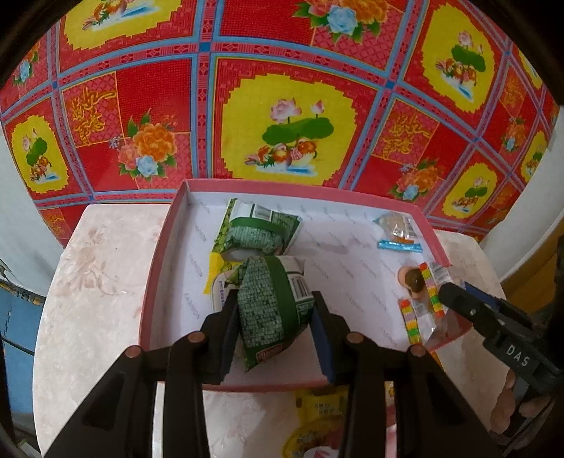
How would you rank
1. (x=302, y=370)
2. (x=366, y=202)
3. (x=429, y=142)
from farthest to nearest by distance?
(x=366, y=202)
(x=429, y=142)
(x=302, y=370)

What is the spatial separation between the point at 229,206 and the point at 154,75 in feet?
0.44

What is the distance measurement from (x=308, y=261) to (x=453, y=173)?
22.7 cm

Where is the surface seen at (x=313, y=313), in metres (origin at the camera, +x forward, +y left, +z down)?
(0.106, -0.021, 0.038)

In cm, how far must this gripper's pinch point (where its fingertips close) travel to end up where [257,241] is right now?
4.9

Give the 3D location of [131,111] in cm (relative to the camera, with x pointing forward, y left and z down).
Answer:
(12.7, 11.8, -10.7)

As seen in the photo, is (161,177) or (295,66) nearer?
(295,66)

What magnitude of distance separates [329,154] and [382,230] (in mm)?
116

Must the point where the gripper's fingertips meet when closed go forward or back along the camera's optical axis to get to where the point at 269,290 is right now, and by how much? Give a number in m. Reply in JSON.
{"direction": "back", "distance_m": 0.025}

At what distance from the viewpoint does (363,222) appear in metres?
0.24

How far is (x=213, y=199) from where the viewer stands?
20.9cm

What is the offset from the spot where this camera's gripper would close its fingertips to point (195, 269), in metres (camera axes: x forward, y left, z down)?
(0.037, 0.063, -0.011)

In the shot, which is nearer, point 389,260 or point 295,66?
point 295,66

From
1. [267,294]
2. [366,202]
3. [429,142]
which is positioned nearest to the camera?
[267,294]

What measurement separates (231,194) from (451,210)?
0.33 m

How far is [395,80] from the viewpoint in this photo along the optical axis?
0.400 feet

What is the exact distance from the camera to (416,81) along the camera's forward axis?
119 mm

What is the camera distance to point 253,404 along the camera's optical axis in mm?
113

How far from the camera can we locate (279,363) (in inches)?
5.27

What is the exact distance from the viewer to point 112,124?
12.9 cm

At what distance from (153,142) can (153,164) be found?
25 millimetres

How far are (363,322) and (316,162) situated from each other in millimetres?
151

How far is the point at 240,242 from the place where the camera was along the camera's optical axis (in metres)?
0.17

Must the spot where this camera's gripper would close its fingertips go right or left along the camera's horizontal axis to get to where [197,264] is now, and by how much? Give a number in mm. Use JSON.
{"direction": "left", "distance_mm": 62}

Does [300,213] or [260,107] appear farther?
[300,213]

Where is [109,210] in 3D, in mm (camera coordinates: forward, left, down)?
(189, 183, -33)

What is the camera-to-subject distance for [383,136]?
0.17 m
